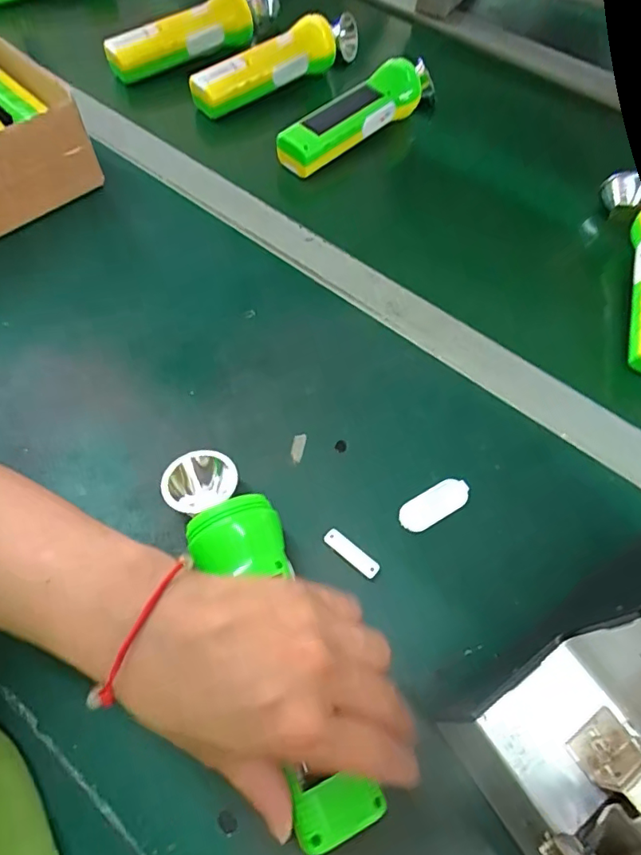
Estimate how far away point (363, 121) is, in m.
0.520
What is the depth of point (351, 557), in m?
0.316
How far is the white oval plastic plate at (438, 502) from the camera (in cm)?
34.0
